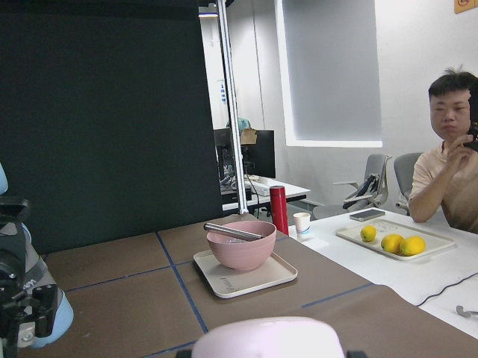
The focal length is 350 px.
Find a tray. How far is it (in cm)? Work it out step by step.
Location: (229, 283)
Endpoints: (204, 274), (297, 276)
Apparent size = sqrt((297 - 204)^2 + (276 - 274)^2) = 93 px
Real size: about 25.1 cm
Distance = focal length * real size / apparent size = 350 * 25.1 / 93 = 94.5 cm
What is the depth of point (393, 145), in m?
3.07
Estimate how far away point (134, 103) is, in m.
1.34
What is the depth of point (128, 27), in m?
1.30
